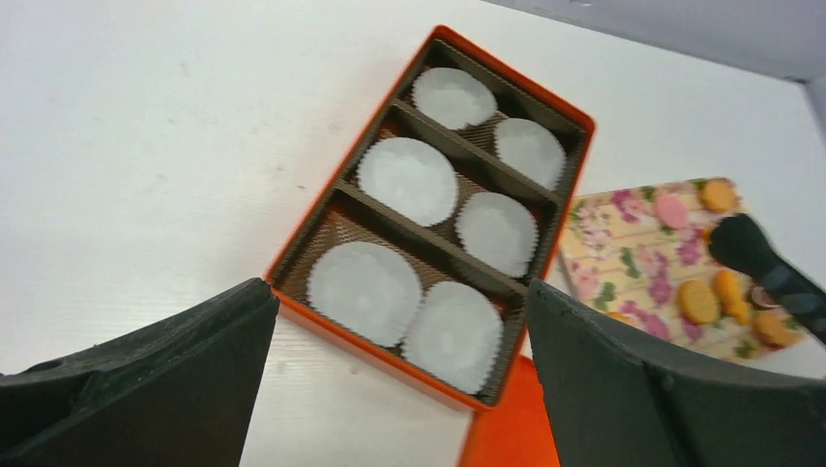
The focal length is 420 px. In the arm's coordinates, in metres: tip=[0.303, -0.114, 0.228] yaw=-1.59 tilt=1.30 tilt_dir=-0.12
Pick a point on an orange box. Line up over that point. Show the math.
Orange box: at (336, 223)
Where the gripper would land: (321, 357)
Error right in the image ≈ 0.001 m
Error up in the image ≈ 0.113 m
Image right, in the arm's axes = (cos(yaw), sin(yaw)) = (cos(-1.59), sin(-1.59)) = (-0.019, -1.000)
Image up, in the arm's axes = (-sin(yaw), cos(yaw)) = (1.000, -0.019)
Move = error right * image right + error up * image up = 0.001 * (-0.019, -1.000) + 0.113 * (1.000, -0.019) = (0.113, -0.003) m
Target = tip + move = (0.303, -0.114) + (0.113, -0.003) = (0.416, -0.117) m
Length of the move = sqrt(0.113^2 + (-0.003)^2) = 0.113 m
Lined up to begin with (within 0.02 m)? 0.113 >= 0.02, so no
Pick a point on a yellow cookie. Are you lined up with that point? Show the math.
Yellow cookie: at (697, 304)
Where the gripper would land: (321, 357)
Error right in the image ≈ 0.391 m
Error up in the image ≈ 0.068 m
Image right, in the arm's axes = (cos(yaw), sin(yaw)) = (cos(-1.59), sin(-1.59)) = (-0.019, -1.000)
Image up, in the arm's axes = (-sin(yaw), cos(yaw)) = (1.000, -0.019)
Move = error right * image right + error up * image up = 0.391 * (-0.019, -1.000) + 0.068 * (1.000, -0.019) = (0.061, -0.392) m
Target = tip + move = (0.303, -0.114) + (0.061, -0.392) = (0.364, -0.506) m
Length of the move = sqrt(0.061^2 + (-0.392)^2) = 0.397 m
Lined up (within 0.02 m)? 0.397 >= 0.02, so no
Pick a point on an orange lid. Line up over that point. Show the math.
Orange lid: at (508, 440)
Where the gripper would land: (321, 357)
Error right in the image ≈ 0.161 m
Error up in the image ≈ -0.063 m
Image right, in the arm's axes = (cos(yaw), sin(yaw)) = (cos(-1.59), sin(-1.59)) = (-0.019, -1.000)
Image up, in the arm's axes = (-sin(yaw), cos(yaw)) = (1.000, -0.019)
Move = error right * image right + error up * image up = 0.161 * (-0.019, -1.000) + (-0.063) * (1.000, -0.019) = (-0.066, -0.160) m
Target = tip + move = (0.303, -0.114) + (-0.066, -0.160) = (0.237, -0.274) m
Length of the move = sqrt((-0.066)^2 + (-0.160)^2) = 0.173 m
Lined up to begin with (within 0.02 m)? 0.173 >= 0.02, so no
